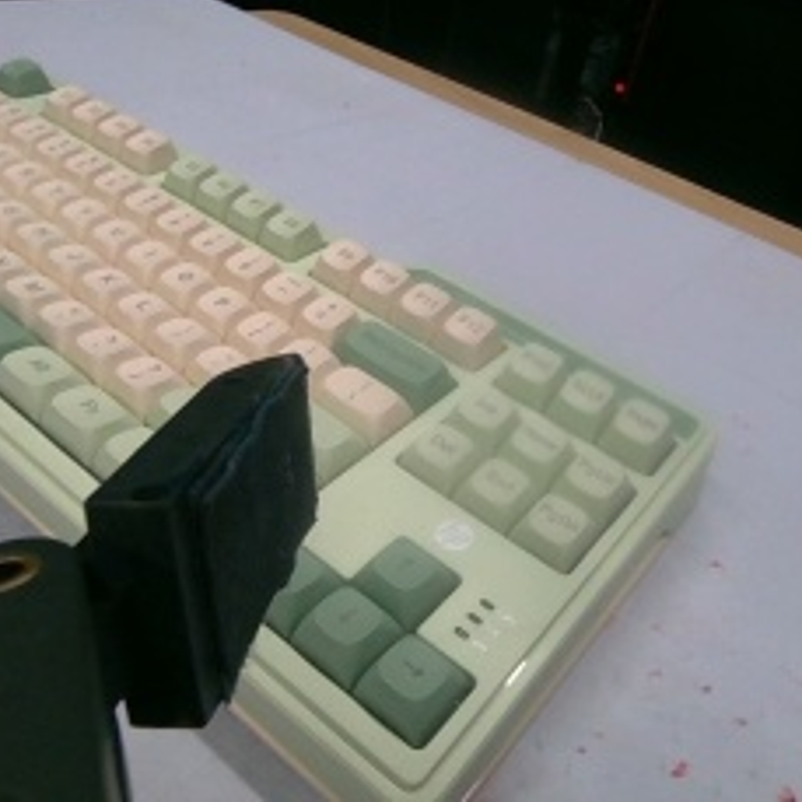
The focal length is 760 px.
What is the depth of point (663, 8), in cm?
183.1
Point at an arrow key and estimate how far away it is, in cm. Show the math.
Location: (372, 635)
Opposite edges: (318, 663), (373, 605)
Size in pixels = √((373 - 318)² + (663 - 605)²) = 80 px
Physical size ≈ 1.6 cm
Depth = focal length × physical size / size in pixels = 760 × 1.6 / 80 = 15.2 cm
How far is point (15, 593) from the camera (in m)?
0.061
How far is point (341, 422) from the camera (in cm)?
21.3
